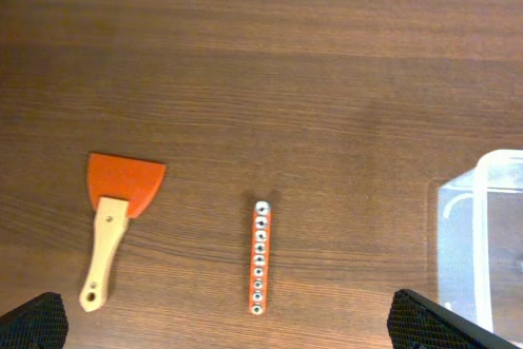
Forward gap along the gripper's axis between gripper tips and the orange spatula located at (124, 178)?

Approx. 0.304 meters.

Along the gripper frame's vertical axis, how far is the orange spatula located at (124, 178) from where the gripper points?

0.099 meters down.

